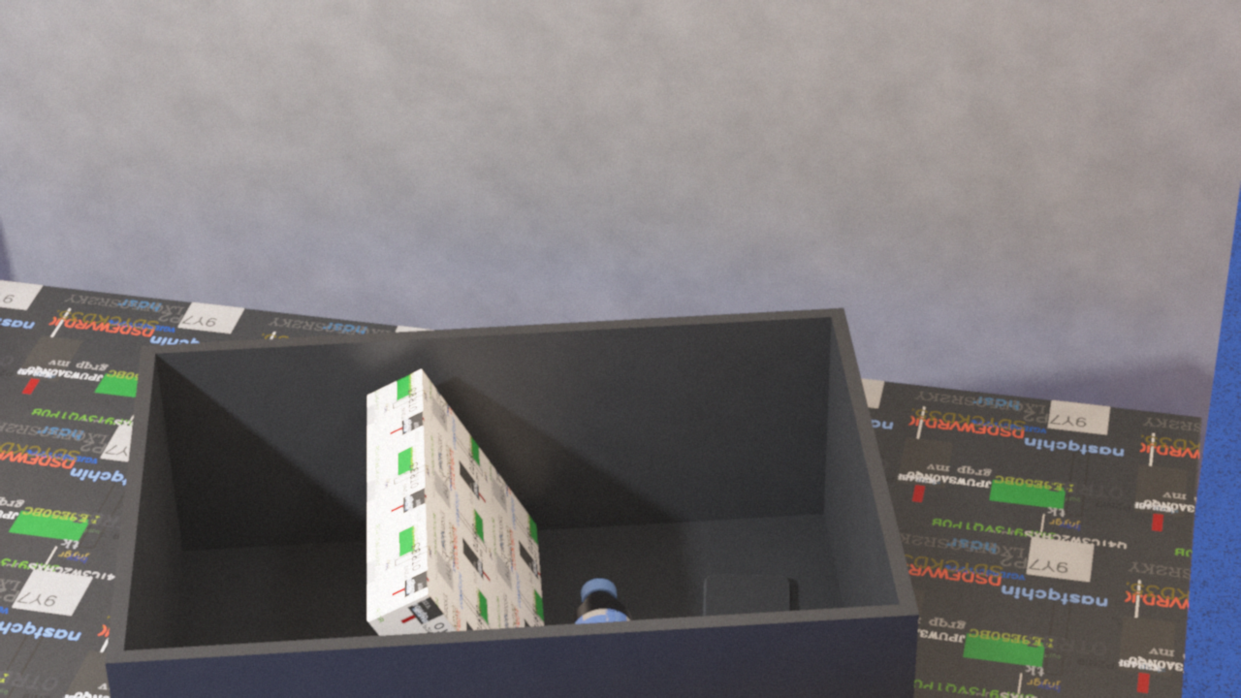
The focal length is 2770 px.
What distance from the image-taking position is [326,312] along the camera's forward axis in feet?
9.534

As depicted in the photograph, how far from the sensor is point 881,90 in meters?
2.611

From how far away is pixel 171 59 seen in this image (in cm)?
276.1

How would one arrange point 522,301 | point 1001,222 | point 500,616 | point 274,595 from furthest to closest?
point 522,301, point 1001,222, point 274,595, point 500,616

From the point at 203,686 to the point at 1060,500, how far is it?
2.802 ft

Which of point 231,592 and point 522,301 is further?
point 522,301

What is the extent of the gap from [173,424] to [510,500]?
298 millimetres

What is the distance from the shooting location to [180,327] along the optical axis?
275.0cm

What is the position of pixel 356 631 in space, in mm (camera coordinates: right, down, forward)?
(-227, 242, 2373)

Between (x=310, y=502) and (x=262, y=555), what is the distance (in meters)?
0.067

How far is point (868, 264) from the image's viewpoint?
2727 mm

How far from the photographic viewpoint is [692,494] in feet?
8.102

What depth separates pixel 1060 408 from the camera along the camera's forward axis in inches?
103.20

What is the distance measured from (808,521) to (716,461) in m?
0.106

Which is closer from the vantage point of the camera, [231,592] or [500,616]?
[500,616]

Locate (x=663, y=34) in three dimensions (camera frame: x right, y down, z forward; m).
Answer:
(0.041, -0.298, 2.625)

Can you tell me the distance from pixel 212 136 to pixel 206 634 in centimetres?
63.4

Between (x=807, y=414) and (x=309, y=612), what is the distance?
46.6 centimetres

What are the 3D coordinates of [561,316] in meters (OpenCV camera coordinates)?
(-0.060, -0.033, 2.844)

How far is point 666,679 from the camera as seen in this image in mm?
2073

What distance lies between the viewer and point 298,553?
8.069 feet

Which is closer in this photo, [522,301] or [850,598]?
[850,598]

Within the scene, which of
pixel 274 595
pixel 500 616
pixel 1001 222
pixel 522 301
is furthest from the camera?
pixel 522 301
